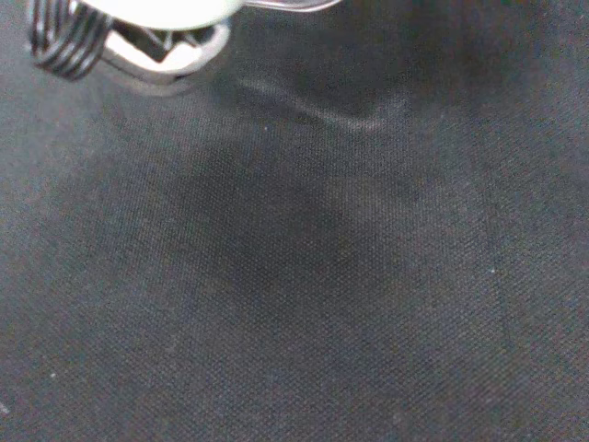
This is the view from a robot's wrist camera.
Query: Who's farther from the camera here, the surface at (344, 334) or the surface at (137, 116)?
Result: The surface at (137, 116).
Query: is the surface at (280, 340) further away than 6 cm from cam
Reply YES or NO.
Result: YES
Query: Measured from the camera, is the surface at (445, 397) farther than the surface at (444, 49)? Reply YES or NO.
Result: NO
Query: For this image, determine the depth of the surface at (242, 180). Report lengths in cm. Round it.
Result: 14 cm from the camera.
Query: Please report the distance between the lens and the surface at (509, 276). Report lengths in cm. Round it.
Result: Roughly 12 cm.
